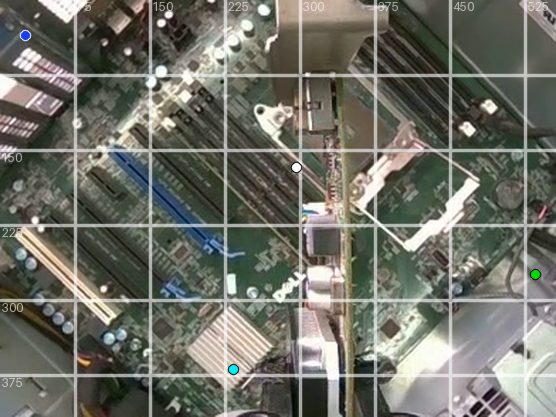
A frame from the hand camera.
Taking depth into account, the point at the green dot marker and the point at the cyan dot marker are 22.7cm apart.
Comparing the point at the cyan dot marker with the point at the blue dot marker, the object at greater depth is the point at the cyan dot marker.
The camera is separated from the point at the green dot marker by 40.0cm.
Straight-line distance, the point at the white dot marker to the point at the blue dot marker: 18.1cm.
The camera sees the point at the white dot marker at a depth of 37.9cm.
